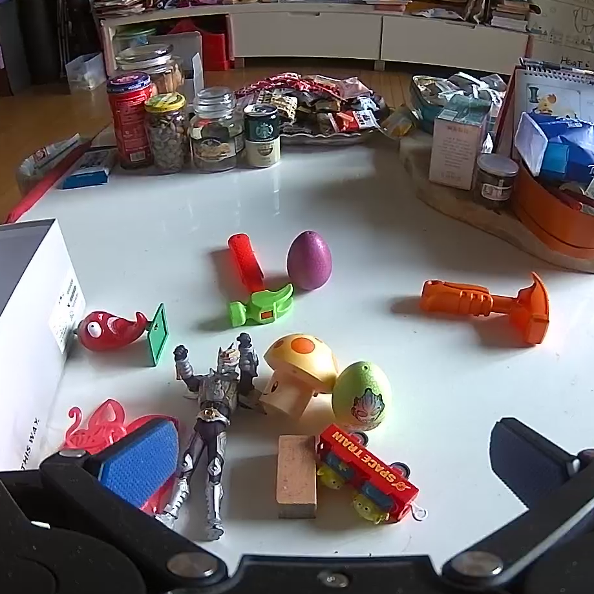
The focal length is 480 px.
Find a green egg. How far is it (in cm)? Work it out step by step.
Position in the image: (362, 397)
Opposite edges: (331, 397), (391, 397)
Apparent size = 391 - 331 = 60 px
Actual size ≈ 4.7 cm
Depth = focal length * actual size / apparent size = 480 * 4.7 / 60 = 37.6 cm
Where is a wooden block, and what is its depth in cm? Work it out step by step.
Position in the image: (297, 474)
Opposite edges: (276, 477), (316, 477)
Apparent size = 316 - 276 = 40 px
Actual size ≈ 3.0 cm
Depth = focal length * actual size / apparent size = 480 * 3.0 / 40 = 36.0 cm
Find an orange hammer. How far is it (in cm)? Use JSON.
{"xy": [488, 306], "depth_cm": 49.2}
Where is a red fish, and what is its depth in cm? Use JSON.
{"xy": [110, 330], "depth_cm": 43.4}
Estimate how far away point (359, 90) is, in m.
0.797
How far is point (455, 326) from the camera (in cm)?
50.0
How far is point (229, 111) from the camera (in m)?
0.690
